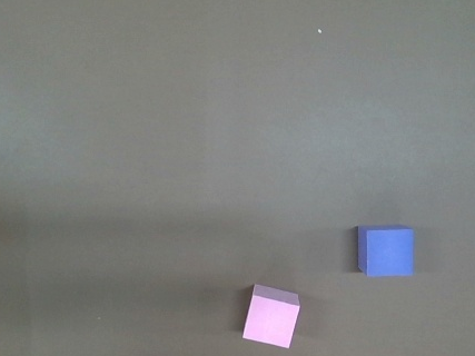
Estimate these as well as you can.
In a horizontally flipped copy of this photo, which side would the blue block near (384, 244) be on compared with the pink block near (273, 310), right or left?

left

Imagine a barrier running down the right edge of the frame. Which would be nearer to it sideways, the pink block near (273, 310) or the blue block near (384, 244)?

the blue block

